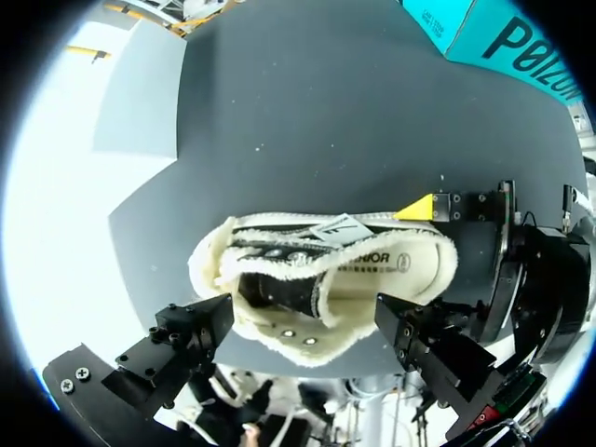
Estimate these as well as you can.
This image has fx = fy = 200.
What distance separates the point at x=333, y=344 from the camera (inches)? Roughly is fine. -> 4
Is the point at x=237, y=389 more in the foreground than the point at x=205, y=86? True or false? -> false
What's nearer the camera in this picture, the point at x=426, y=265 or the point at x=340, y=285? -> point at x=426, y=265
camera to the point at x=179, y=183 longer than camera to the point at x=411, y=102? True or false? -> true
